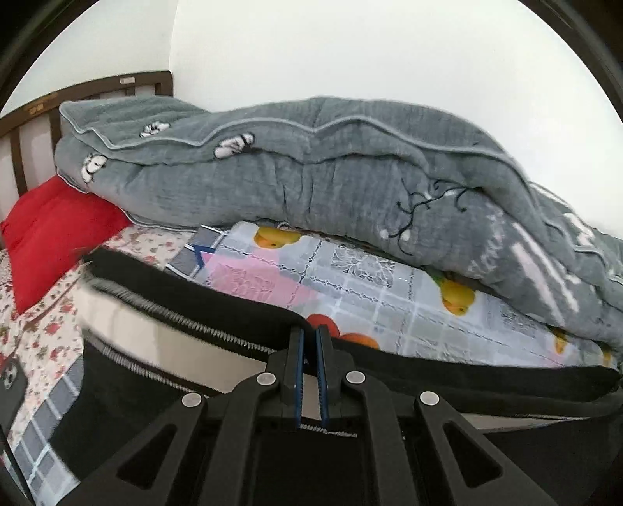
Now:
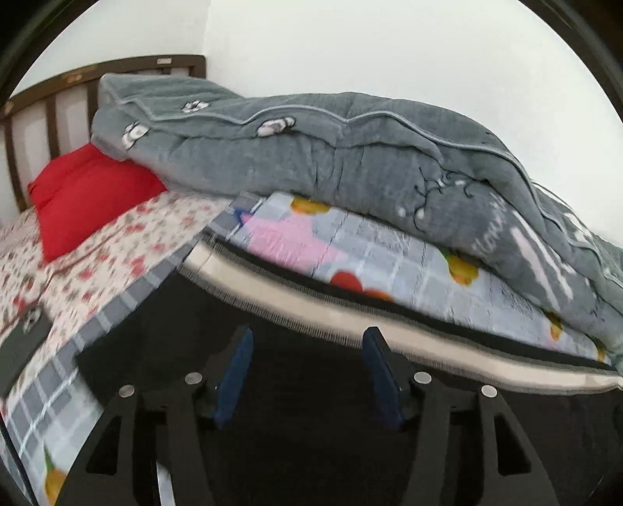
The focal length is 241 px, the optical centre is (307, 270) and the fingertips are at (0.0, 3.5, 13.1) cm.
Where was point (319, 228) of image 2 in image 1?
[288, 262]
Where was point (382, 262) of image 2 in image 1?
[363, 298]
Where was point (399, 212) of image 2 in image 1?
[380, 234]
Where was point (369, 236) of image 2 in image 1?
[347, 266]
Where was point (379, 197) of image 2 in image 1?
[356, 218]
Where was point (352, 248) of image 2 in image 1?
[327, 283]
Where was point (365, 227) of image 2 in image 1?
[341, 255]
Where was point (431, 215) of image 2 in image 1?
[418, 234]
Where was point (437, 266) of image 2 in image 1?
[428, 295]
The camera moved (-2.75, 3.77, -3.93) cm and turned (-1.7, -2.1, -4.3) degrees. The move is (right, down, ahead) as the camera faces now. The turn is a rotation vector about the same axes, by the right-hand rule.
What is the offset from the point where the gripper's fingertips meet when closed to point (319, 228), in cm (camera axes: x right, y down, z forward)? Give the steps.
Match in image 1: (288, 262)
Lens distortion: small
Without the rotation = (288, 262) rotated by (1.7, 2.1, 4.3) degrees = (298, 254)
Disparity in y = 254 - 228 = 26 px
Pixels from centre = 254 - 270 = -16 px
Depth = (focal length * move down - pixels from centre * move ahead) / disparity = (241 * 3.77 - (-16) * (-3.93)) / 26 = (908.57 - 62.88) / 26 = 845.69 / 26 = 32.5 cm
Right of the camera ~ 1.7 cm
Down from the camera ~ -5.8 cm
From the fingertips = (right, down, depth) - fingertips = (1.7, -5.8, 32.5) - (0.0, 3.5, 13.1) = (1.7, -9.3, 19.4) cm
If I closed now, would that point be between the fingertips? no
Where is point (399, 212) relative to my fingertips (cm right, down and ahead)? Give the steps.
Match in image 1: (380, 234)
Lens distortion: too large to triangulate
Depth ~ 32.6 cm
Right of the camera ~ 13.5 cm
Down from the camera ~ -8.5 cm
From the fingertips = (right, down, depth) - fingertips = (13.5, -8.5, 32.6) - (0.0, 3.5, 13.1) = (13.5, -12.0, 19.5) cm
If I closed now, would that point be between the fingertips? no
